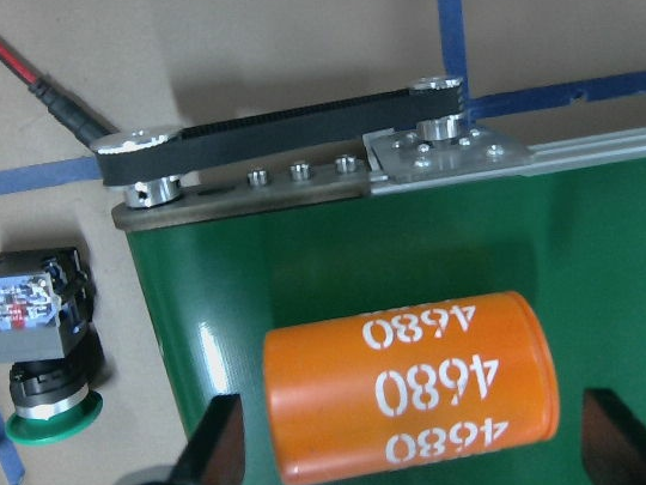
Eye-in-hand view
**Question:** How far must you still advance to be level with the black connector @ <86, 129> in millimeters? Reply in plain English.
**Answer:** Roughly 70 mm ahead of the tips.

**Question:** State the lateral offset of the orange cylinder @ <397, 388> with respect to the gripper tips. Give it in millimeters. Reply in plain English.
**Answer:** Roughly 3 mm left for the orange cylinder @ <397, 388>.

**Question:** In image terms, is the black connector @ <86, 129> left of the end effector?
**Answer:** yes

**Question:** What distance separates the orange cylinder @ <397, 388> from the camera in millimeters? Reply in plain English.
**Answer:** It's 154 mm away.

**Question:** vertical offset, wrist-cam image, gripper line to the black connector @ <86, 129>
Give it in millimeters. Reply in plain English.
**Answer:** Approximately 80 mm up.

